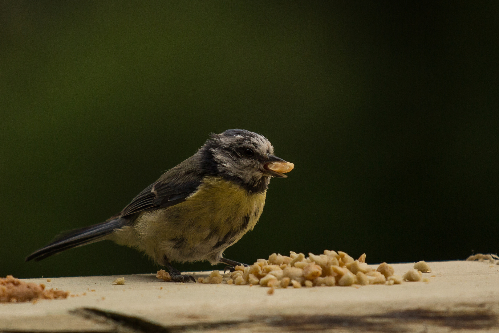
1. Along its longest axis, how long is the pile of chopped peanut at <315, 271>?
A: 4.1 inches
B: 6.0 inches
A: 4.1 inches
